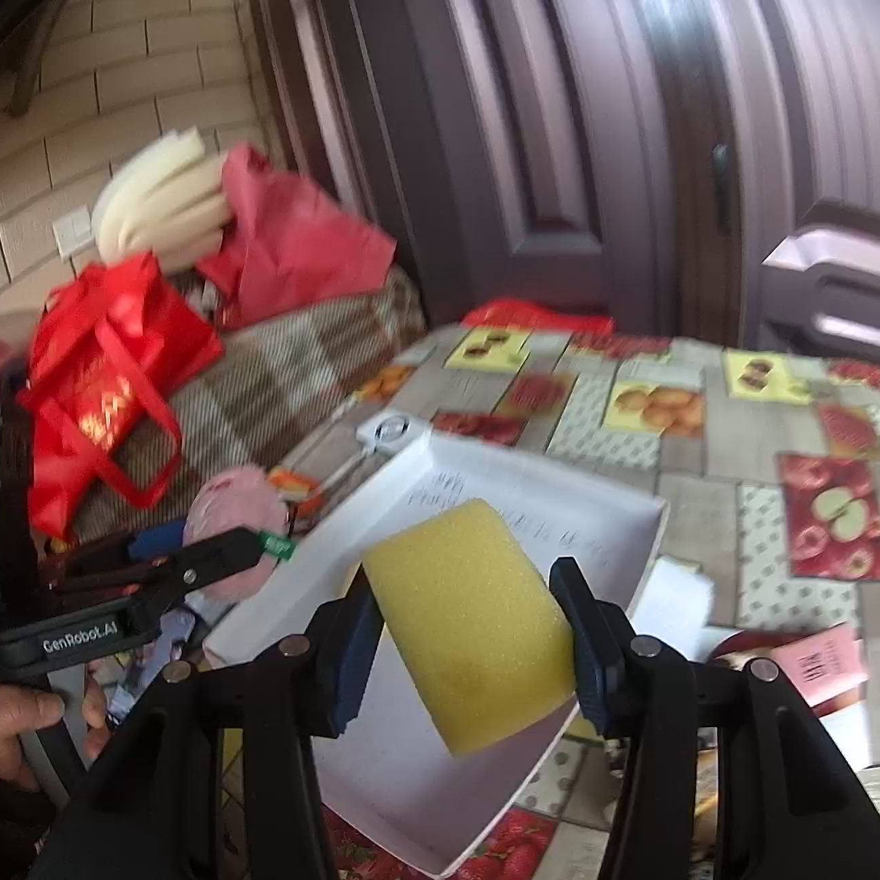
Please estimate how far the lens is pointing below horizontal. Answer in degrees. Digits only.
36
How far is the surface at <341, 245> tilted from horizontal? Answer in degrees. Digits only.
68
